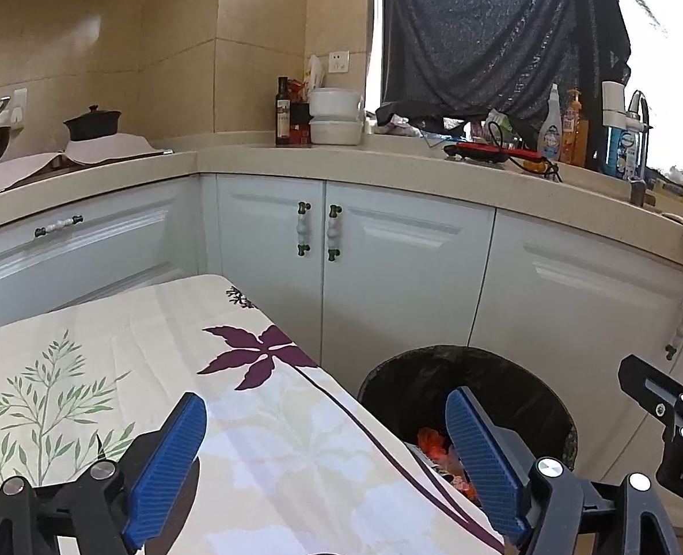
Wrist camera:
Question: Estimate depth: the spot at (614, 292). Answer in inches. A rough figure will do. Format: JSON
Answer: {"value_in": 18}

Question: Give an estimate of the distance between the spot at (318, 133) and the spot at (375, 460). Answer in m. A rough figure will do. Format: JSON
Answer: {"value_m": 1.07}

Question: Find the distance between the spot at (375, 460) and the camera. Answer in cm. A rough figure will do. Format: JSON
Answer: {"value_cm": 22}

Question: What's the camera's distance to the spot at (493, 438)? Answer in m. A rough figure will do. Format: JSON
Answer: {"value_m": 0.08}

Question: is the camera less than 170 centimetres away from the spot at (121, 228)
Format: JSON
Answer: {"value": true}

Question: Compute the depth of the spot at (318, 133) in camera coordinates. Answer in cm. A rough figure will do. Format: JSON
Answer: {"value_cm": 110}

